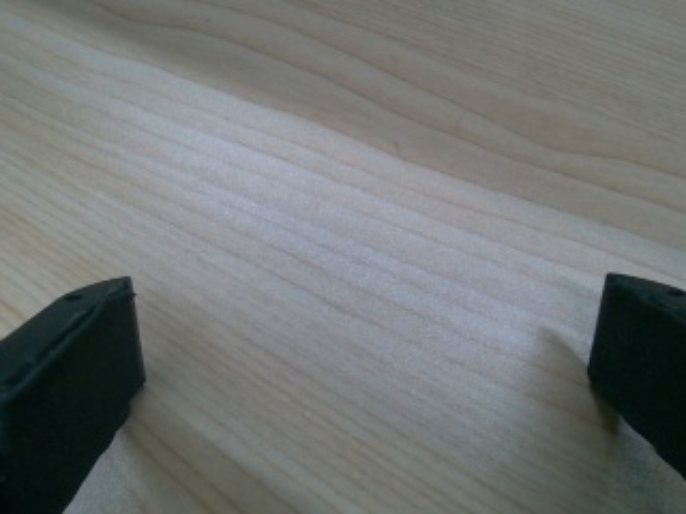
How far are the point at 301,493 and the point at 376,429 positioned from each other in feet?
0.061

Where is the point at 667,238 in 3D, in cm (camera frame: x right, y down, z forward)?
(7.9, -0.4, 11.6)

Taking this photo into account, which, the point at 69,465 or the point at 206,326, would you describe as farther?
the point at 206,326

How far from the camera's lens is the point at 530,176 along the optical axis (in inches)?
4.82

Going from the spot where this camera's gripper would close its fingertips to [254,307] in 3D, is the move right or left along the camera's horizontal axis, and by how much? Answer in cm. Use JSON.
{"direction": "left", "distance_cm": 2.4}

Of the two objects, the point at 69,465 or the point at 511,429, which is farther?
the point at 511,429

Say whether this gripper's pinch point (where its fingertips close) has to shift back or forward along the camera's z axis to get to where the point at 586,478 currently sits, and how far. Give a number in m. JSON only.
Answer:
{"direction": "back", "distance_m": 0.022}

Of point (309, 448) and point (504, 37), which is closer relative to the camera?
point (309, 448)

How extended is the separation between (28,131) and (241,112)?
0.058 m

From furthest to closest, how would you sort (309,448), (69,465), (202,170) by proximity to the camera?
(202,170) → (309,448) → (69,465)

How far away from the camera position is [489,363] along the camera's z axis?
0.100 m

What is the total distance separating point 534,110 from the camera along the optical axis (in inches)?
5.25

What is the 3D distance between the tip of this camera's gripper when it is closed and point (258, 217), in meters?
0.031

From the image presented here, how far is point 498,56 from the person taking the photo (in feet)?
0.468

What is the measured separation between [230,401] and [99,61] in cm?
10.9

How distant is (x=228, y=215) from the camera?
0.113 m

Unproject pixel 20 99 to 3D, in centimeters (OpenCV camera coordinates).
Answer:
(-9.2, -4.5, 12.7)

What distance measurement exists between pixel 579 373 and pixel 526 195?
45mm

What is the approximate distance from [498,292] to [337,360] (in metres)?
0.040

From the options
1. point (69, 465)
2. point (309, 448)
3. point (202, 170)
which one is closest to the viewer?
point (69, 465)

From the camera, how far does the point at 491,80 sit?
138 millimetres

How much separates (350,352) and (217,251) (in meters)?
0.039

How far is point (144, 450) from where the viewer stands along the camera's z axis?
0.088 metres

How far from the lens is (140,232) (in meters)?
0.110

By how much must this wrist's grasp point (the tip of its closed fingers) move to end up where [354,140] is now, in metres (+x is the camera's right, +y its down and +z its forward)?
(-0.001, -0.040, 0.013)

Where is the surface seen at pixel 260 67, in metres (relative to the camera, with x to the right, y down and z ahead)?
(-0.025, -0.056, 0.137)

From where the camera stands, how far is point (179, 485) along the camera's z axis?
0.086 metres
